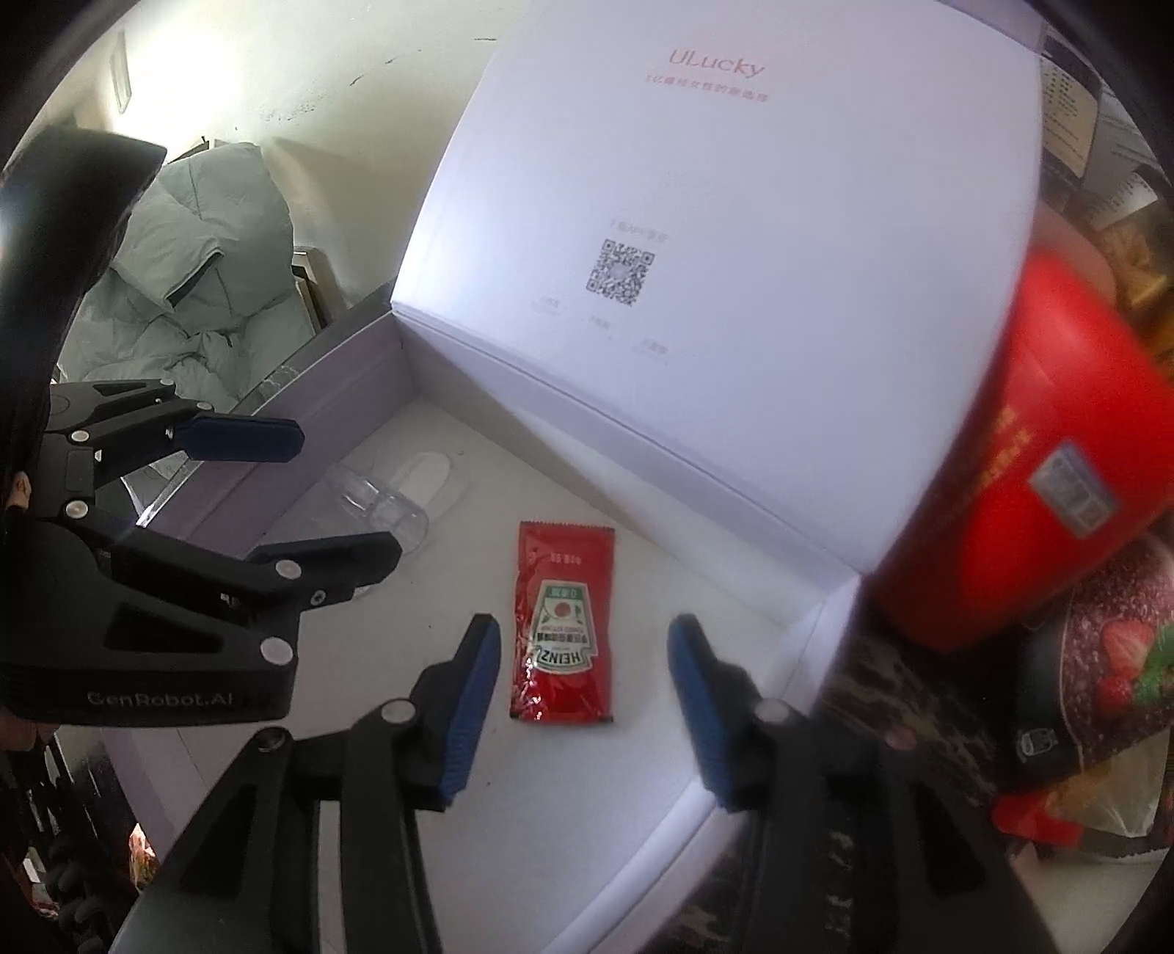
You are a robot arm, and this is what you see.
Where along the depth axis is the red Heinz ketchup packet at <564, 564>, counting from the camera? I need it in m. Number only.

0.169

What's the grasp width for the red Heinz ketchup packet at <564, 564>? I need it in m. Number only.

0.033

